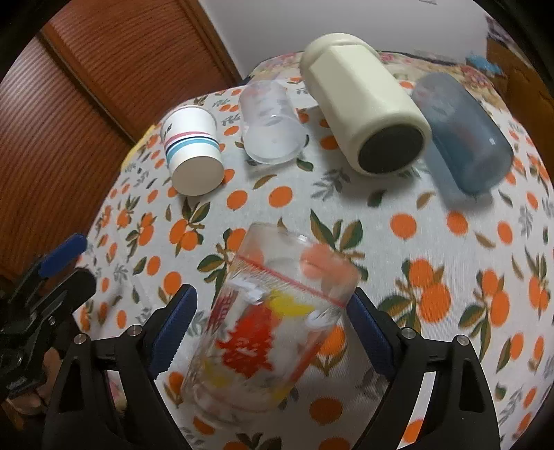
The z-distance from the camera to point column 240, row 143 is twenty-three centimetres.
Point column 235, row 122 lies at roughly twenty-six centimetres from the camera.
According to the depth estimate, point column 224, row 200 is twenty centimetres from the camera.
